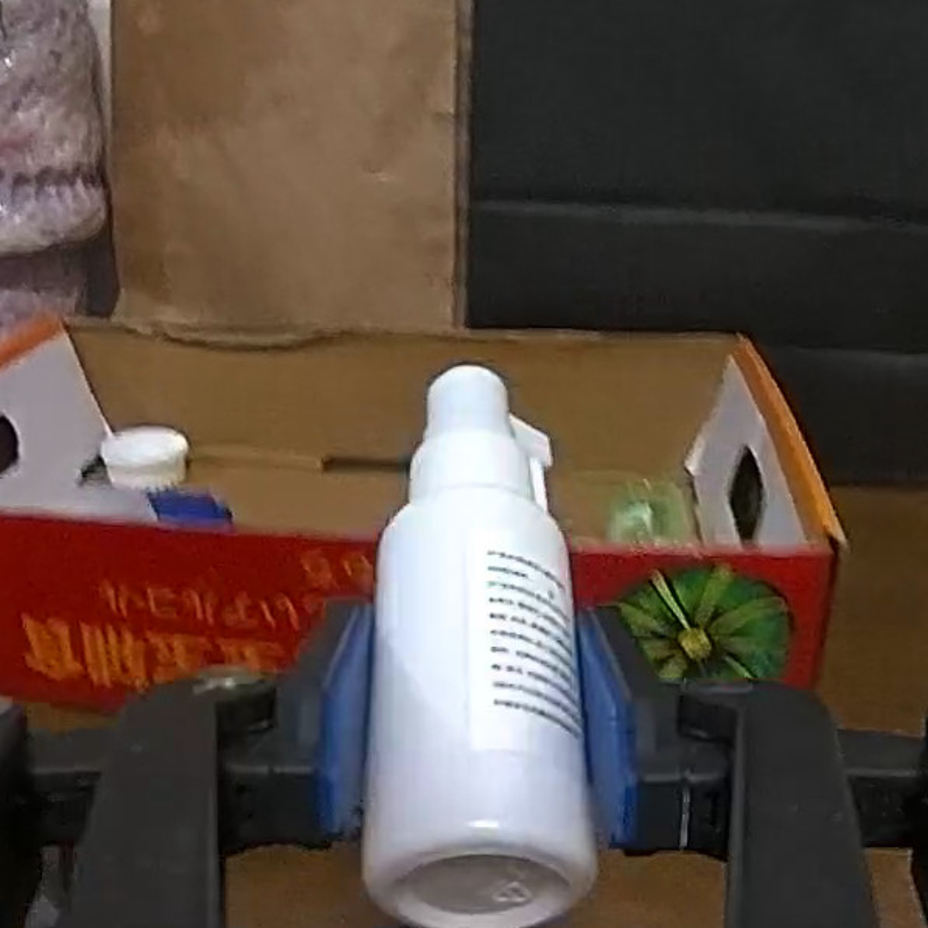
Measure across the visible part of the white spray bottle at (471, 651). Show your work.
True size ≈ 2.3 cm
Edges: (375, 646), (577, 658)
Size in pixels = sqrt((577 - 375)^2 + (658 - 646)^2) = 202 px
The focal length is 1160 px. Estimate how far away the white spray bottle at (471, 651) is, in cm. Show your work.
Distance = focal length * true size / size in pixels = 1160 * 2.3 / 202 = 13.2 cm
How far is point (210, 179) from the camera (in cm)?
61.6
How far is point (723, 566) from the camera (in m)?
0.31
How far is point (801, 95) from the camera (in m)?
0.51
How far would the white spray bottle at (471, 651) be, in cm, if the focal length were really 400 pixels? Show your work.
Distance = focal length * true size / size in pixels = 400 * 2.3 / 202 = 4.6 cm
